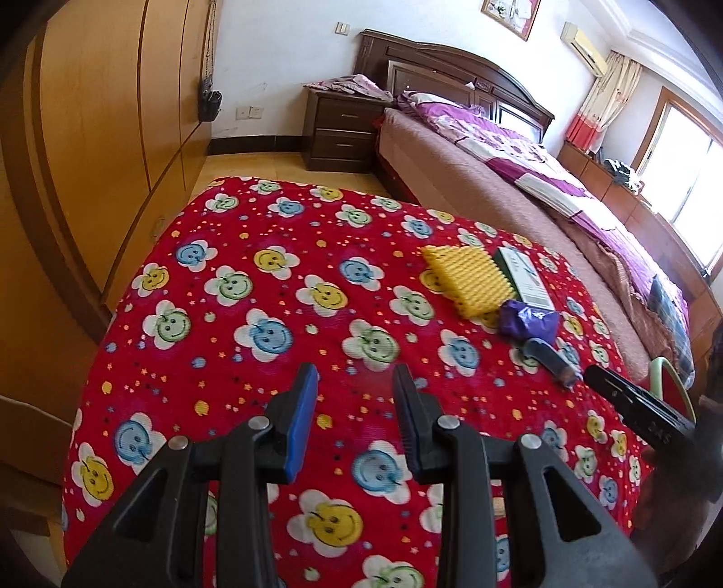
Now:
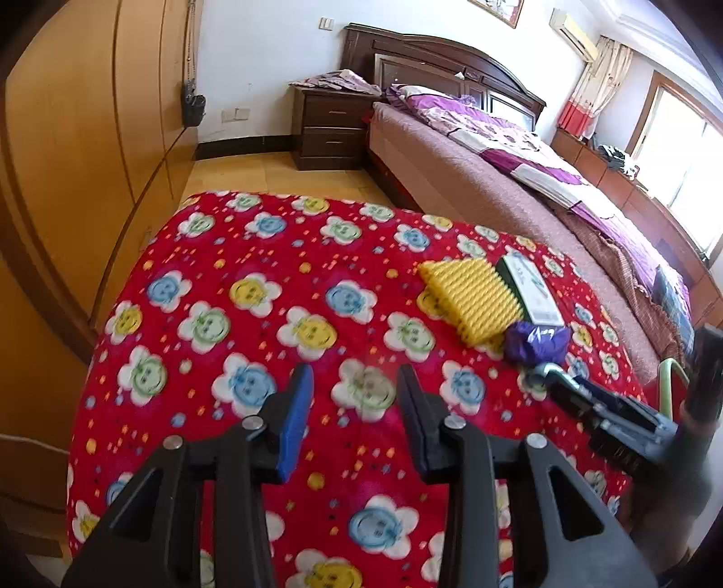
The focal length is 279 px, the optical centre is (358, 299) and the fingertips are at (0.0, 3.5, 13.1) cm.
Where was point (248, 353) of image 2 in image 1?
[268, 309]
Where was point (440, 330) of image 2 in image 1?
[439, 303]
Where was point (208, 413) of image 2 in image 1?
[229, 356]
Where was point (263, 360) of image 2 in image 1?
[281, 315]
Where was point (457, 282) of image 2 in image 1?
[456, 264]
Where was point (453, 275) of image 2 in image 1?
[452, 258]
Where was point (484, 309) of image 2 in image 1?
[479, 288]
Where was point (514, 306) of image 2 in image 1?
[507, 289]
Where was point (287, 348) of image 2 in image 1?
[304, 305]
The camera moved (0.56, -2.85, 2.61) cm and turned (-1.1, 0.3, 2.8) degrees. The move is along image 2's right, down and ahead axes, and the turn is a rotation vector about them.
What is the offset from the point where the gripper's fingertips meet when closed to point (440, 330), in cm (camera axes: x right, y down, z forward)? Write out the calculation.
Match in image 1: (439, 303)
Lens distortion: small
Without the rotation = (439, 303) rotated by (1.1, -0.3, -2.8) degrees = (437, 294)
Shift in y = 294 − 330 = -36 px
Pixels from centre = 294 − 299 = -5 px
Depth = (focal length × move down − pixels from centre × move ahead) ÷ shift = (279 × (-2.85) − (-5) × 2.61) ÷ (-36) = (-795.15 − (-13.05)) ÷ (-36) = -782.1 ÷ (-36) = 21.7 cm
Right of the camera ≈ 6.6 cm
Down from the camera ≈ 2.5 cm
From the fingertips = (right, down, depth) − fingertips = (6.6, 2.5, 21.7) − (0.0, 3.5, 13.1) = (6.6, -1.0, 8.6) cm
Would closing now pinch that exact spot? no
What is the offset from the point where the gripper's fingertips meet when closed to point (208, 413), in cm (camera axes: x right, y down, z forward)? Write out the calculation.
Match in image 1: (229, 356)
Lens distortion: too large to triangulate
Depth by eye ≈ 13.5 cm
Right of the camera ≈ -8.7 cm
Down from the camera ≈ 6.6 cm
From the fingertips = (right, down, depth) − fingertips = (-8.7, 6.6, 13.5) − (0.0, 3.5, 13.1) = (-8.7, 3.1, 0.4) cm
Would closing now pinch that exact spot? no
